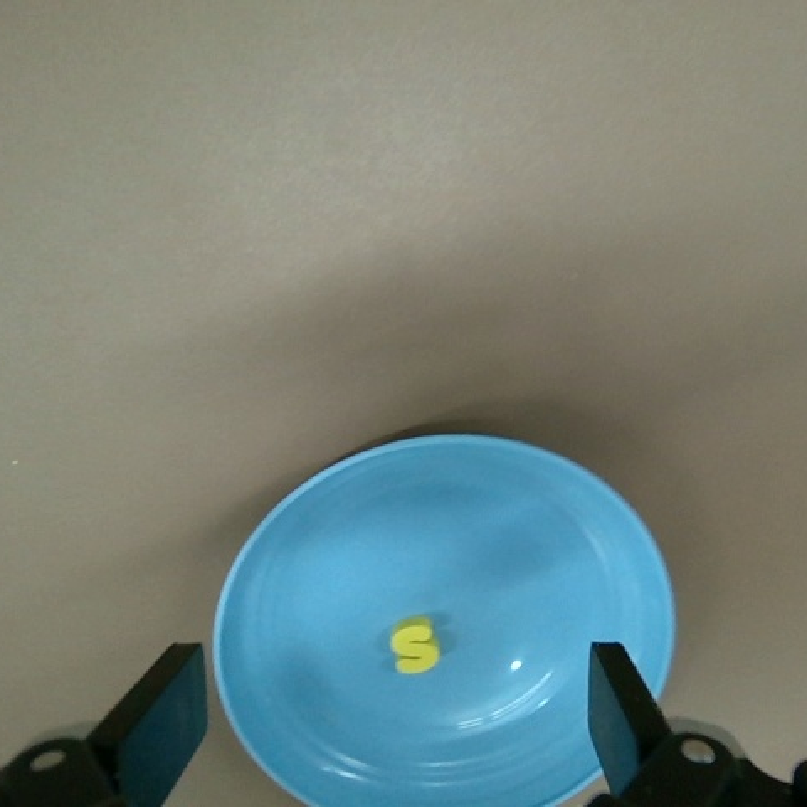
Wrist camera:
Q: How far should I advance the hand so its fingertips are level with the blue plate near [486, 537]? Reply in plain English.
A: In the gripper's forward direction, the gap from the tips to the blue plate near [486, 537] measures 0.120 metres.
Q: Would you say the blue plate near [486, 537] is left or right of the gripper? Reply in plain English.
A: From the hand's current position, the blue plate near [486, 537] is to the right.
